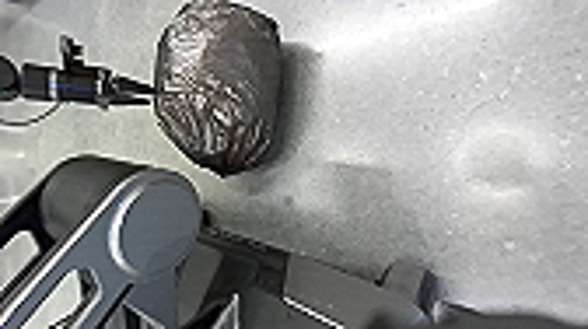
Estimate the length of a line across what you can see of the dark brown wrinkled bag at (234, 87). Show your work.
Physical size ≈ 24.3 cm
Edge pixels: (155, 87), (278, 87)
Apparent size = 278 − 155 = 123 px
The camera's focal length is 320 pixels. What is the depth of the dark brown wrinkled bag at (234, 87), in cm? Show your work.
Depth = focal length × physical size ÷ apparent size = 320 × 24.3 ÷ 123 = 63.2 cm
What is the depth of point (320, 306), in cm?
40.8
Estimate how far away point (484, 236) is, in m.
0.520
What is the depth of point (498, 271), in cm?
50.9
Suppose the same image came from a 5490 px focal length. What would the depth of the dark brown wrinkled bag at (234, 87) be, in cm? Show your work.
Depth = focal length × physical size ÷ apparent size = 5490 × 24.3 ÷ 123 = 1084.6 cm
